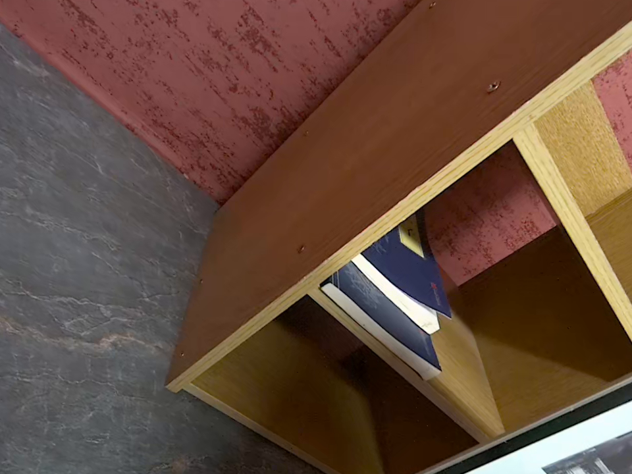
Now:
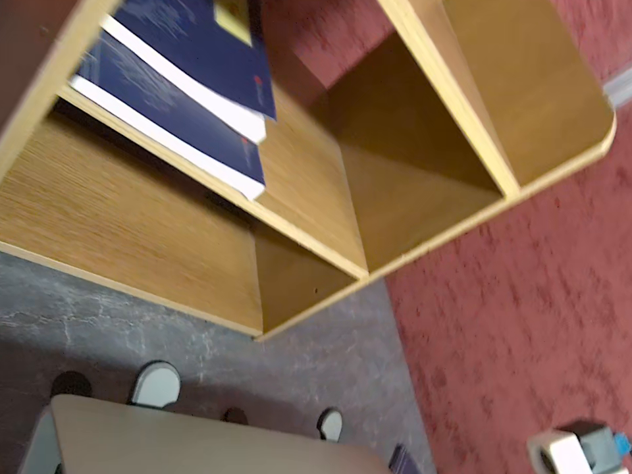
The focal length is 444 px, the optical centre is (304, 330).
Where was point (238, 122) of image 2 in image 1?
[418, 318]
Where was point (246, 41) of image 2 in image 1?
[421, 256]
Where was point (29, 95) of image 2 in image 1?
[287, 293]
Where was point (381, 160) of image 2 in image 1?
[520, 353]
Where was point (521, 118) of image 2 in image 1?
out of view
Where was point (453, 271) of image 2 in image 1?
hidden
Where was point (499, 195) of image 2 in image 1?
out of view
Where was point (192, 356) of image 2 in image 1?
out of view
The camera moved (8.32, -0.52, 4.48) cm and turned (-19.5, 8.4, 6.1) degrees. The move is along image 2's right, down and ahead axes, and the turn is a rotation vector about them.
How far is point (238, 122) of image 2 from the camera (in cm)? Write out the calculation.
Match in image 1: (418, 318)
Lens distortion: small, but non-square pixels can throw off triangulation
Estimated depth ≈ 32.1 cm
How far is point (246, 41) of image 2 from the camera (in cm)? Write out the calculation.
Match in image 1: (421, 256)
Lens distortion: small, but non-square pixels can throw off triangulation
Estimated depth ≈ 34.8 cm
